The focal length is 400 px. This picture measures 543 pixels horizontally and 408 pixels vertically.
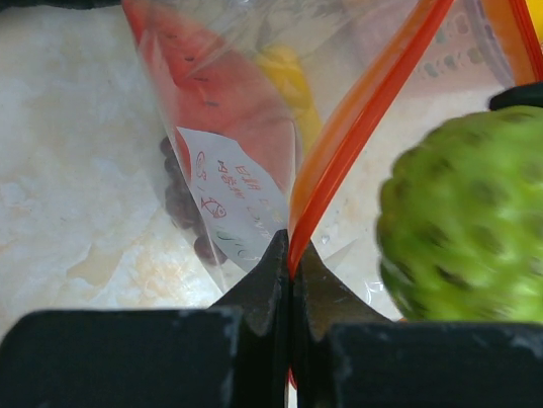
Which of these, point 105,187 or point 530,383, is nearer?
point 530,383

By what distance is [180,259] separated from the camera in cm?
33.8

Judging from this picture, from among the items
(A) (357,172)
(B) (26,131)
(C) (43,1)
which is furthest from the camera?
(A) (357,172)

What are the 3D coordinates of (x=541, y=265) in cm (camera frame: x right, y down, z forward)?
(6.3, 1.4, 8.9)

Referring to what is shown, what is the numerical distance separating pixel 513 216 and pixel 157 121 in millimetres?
286

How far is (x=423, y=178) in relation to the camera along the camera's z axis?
10.2cm

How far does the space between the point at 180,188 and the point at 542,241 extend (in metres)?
0.283

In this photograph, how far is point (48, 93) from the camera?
0.295 metres

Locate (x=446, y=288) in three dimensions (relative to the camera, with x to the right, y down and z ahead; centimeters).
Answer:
(4.4, 2.1, 9.7)

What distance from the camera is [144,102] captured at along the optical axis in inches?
12.53

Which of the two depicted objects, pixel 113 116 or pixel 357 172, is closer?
pixel 113 116

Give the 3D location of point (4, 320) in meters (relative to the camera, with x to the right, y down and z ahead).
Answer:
(-0.194, 0.085, 0.298)

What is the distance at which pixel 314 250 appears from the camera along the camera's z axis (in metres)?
0.124

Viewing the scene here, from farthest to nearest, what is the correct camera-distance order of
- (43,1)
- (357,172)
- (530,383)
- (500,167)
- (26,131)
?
1. (357,172)
2. (26,131)
3. (43,1)
4. (500,167)
5. (530,383)

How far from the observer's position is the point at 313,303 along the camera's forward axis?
0.084 m

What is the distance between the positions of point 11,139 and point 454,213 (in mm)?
307

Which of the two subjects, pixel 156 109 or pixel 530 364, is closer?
pixel 530 364

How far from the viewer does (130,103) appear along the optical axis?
1.034 feet

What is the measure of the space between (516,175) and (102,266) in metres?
0.301

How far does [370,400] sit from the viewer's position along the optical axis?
30 millimetres

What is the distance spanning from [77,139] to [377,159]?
27.2 centimetres

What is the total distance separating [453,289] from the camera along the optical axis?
97 mm

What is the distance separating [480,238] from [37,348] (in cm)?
9.1
